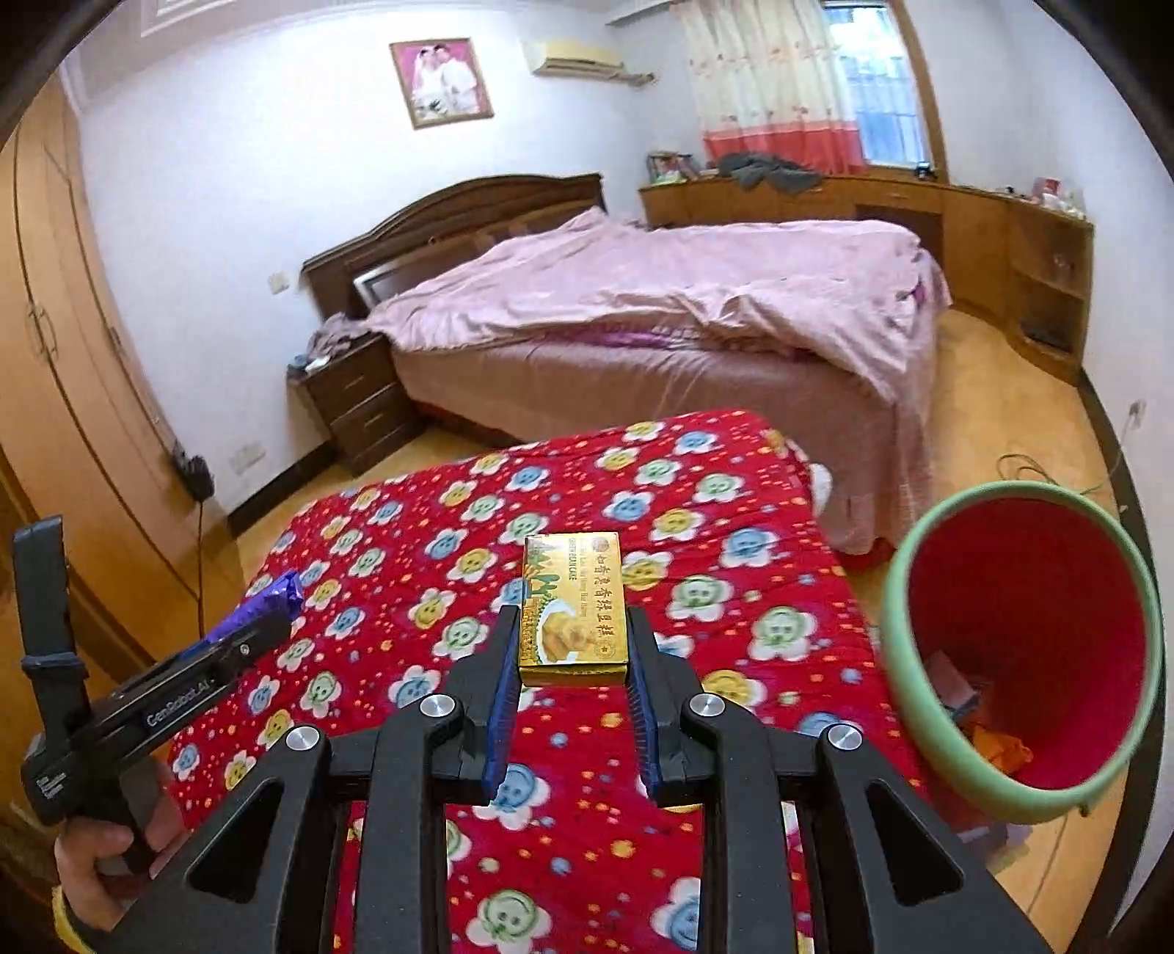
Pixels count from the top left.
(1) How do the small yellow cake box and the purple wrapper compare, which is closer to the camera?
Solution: the small yellow cake box
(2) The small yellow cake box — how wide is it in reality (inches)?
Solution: 1.0 inches
